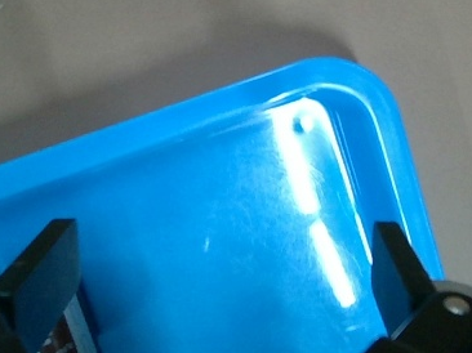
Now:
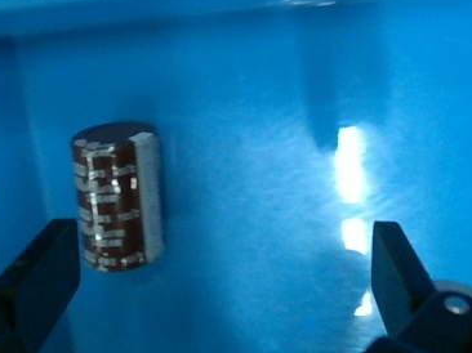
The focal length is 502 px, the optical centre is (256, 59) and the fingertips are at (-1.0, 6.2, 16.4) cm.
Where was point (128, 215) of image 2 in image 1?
[64, 350]
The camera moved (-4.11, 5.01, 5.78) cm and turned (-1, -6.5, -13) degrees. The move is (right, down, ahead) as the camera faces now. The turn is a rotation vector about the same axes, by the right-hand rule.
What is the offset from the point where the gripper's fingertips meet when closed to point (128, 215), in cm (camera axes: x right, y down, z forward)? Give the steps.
Match in image 1: (64, 350)
Lens distortion: small
Without the rotation = (64, 350) rotated by (1, 6.5, 13) degrees = (72, 285)
Disparity in y = 285 − 215 = 70 px
Pixels from centre = 285 − 59 = 226 px
Depth = (focal length × move down − pixels from centre × move ahead) / disparity = (502 × 5.01 − 226 × 5.78) / 70 = (2515.02 − 1306.28) / 70 = 1208.74 / 70 = 17.3 cm
Right of the camera = (x − centre x) × depth / focal length = (128 − 256) × 17.3 / 502 = -4.4 cm
Down from the camera = (y − centre y) × depth / focal length = (215 − 59) × 17.3 / 502 = 5.4 cm
Offset = (right, down, depth) − fingertips = (-4.4, 5.4, 17.3) − (-1.0, 6.2, 16.4) = (-3.4, -0.8, 0.9) cm
Between the fingers? maybe
